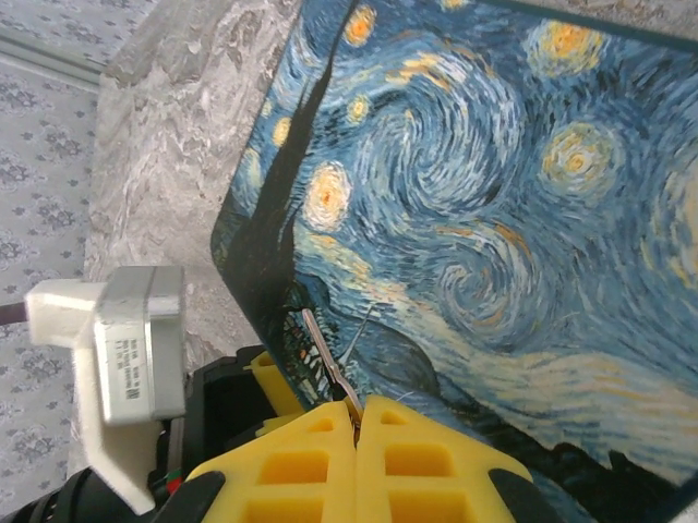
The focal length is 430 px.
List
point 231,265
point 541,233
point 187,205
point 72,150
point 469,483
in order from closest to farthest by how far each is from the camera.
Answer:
point 469,483, point 541,233, point 231,265, point 187,205, point 72,150

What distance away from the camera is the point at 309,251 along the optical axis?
16.7cm

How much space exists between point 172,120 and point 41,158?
1.141ft

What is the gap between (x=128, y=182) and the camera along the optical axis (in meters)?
0.502

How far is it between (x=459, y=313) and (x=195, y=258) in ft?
0.935

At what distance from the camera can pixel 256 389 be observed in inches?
6.82

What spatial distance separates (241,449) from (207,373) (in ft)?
0.375

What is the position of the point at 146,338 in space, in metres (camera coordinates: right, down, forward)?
(-0.054, 0.020, 0.112)

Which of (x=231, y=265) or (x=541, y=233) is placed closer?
(x=541, y=233)

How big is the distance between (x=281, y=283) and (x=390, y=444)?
108mm

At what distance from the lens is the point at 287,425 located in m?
0.080

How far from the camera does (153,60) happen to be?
47.7 cm

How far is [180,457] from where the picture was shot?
0.435ft

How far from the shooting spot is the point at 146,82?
0.485 metres

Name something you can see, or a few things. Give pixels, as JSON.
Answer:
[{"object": "key", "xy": [324, 351]}]

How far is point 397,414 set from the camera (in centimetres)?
8.3

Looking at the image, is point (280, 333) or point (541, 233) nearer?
point (541, 233)

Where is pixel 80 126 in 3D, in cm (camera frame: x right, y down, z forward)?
(-42.6, -21.1, 66.3)
